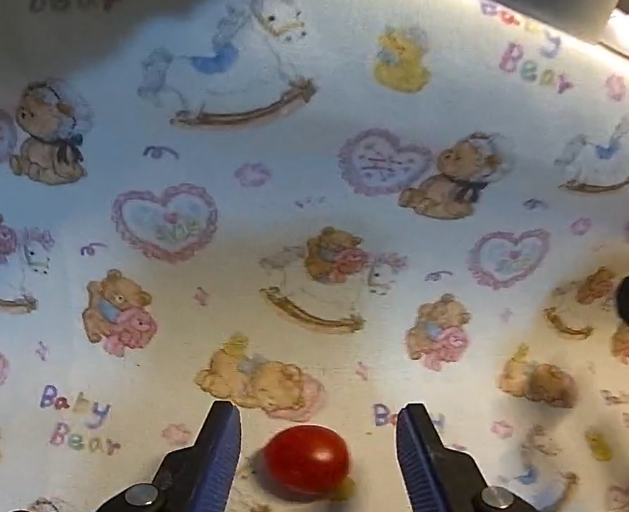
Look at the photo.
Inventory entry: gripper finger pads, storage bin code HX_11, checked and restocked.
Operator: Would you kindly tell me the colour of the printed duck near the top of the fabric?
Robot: Yellow
Operator: The red cherry tomato at (307,461) or the spot at (494,237): which one is nearer the camera?
Robot: the red cherry tomato at (307,461)
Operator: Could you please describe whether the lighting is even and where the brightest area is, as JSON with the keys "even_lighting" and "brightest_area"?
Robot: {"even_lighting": false, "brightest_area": "top right"}
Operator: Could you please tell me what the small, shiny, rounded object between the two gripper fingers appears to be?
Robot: A cherry tomato
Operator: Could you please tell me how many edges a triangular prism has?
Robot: A triangular prism has nine edges.
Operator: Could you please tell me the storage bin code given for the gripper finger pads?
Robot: The storage bin code for the gripper finger pads is HX_11.
